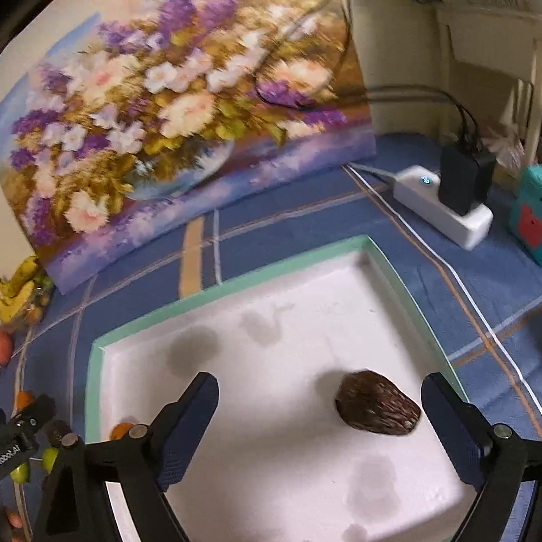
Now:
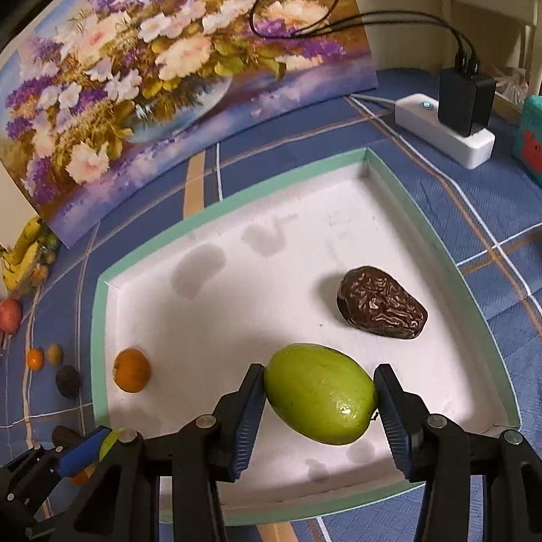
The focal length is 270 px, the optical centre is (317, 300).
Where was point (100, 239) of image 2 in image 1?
[96, 295]
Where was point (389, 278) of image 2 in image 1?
[385, 382]
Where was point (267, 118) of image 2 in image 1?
[266, 186]
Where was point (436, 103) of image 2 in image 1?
[436, 179]
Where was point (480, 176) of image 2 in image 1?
[477, 258]
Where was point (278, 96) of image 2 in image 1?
[279, 164]
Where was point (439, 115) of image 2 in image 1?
[439, 194]
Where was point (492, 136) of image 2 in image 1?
[489, 213]
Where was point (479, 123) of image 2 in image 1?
[478, 200]
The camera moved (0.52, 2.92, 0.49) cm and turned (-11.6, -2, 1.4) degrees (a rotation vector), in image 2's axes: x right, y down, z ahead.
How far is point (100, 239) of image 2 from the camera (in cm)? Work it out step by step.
Match in image 1: (96, 295)
Lens distortion: too large to triangulate
Estimated depth: about 29.2 cm
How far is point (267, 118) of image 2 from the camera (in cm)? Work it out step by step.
Match in image 1: (266, 186)
Lens distortion: too large to triangulate
Estimated depth: about 30.4 cm
